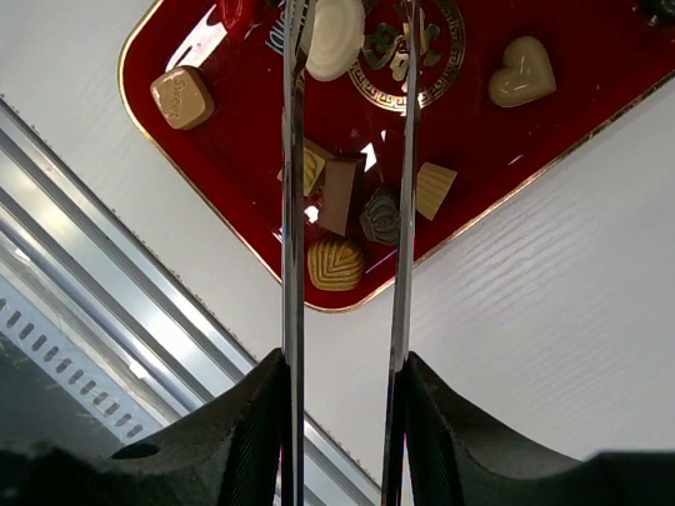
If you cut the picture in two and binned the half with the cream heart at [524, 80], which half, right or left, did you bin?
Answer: right
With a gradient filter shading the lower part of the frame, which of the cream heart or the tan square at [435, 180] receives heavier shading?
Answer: the tan square
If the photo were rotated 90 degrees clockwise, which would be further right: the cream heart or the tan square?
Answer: the cream heart
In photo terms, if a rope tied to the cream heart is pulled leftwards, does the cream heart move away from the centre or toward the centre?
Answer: toward the centre
